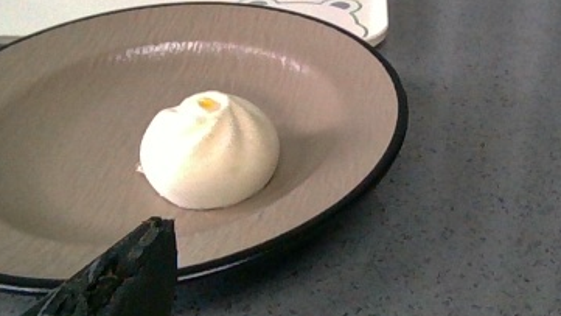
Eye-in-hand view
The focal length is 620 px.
lateral correction for the plate at (6,182):
left
depth reading for the plate at (6,182) (inches):
10.4
